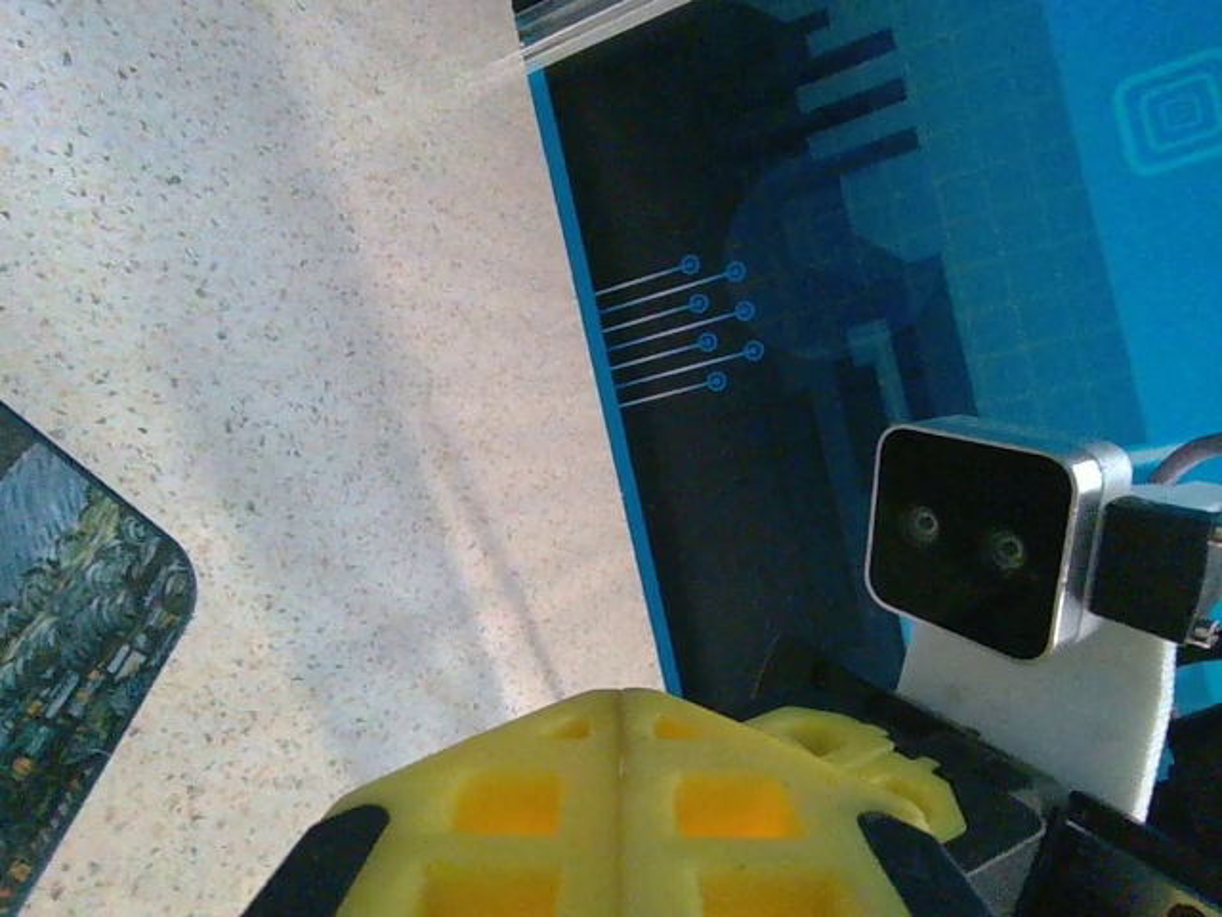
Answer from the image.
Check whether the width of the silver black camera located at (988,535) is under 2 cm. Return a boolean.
false
